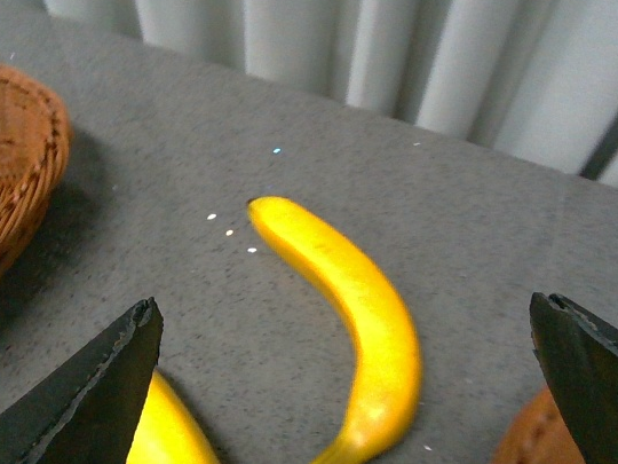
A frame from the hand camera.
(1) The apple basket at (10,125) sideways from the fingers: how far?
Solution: 0.255 meters to the left
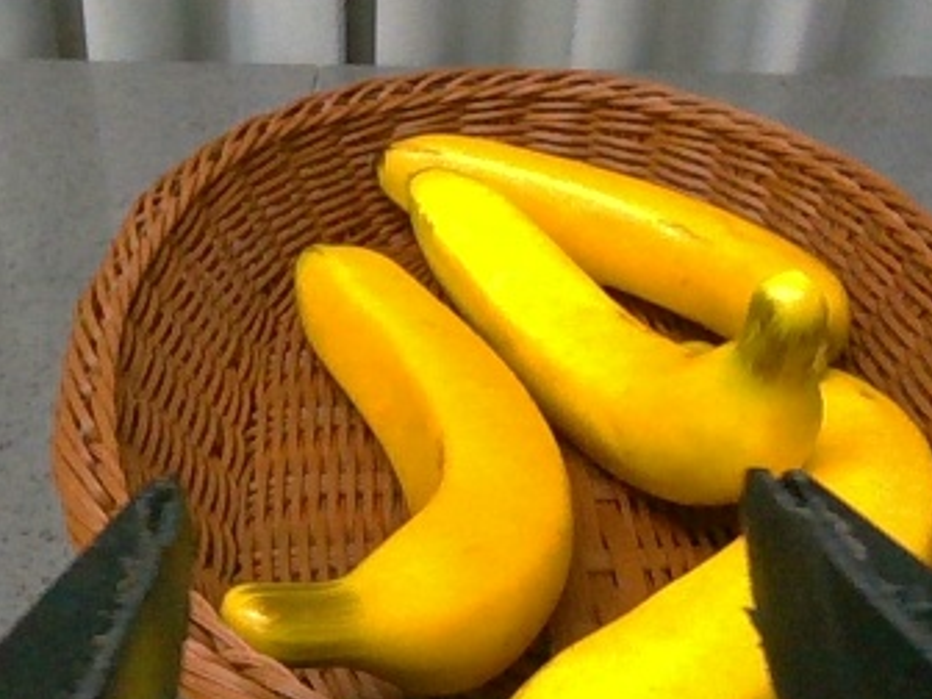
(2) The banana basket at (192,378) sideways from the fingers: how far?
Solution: 0.053 meters to the left
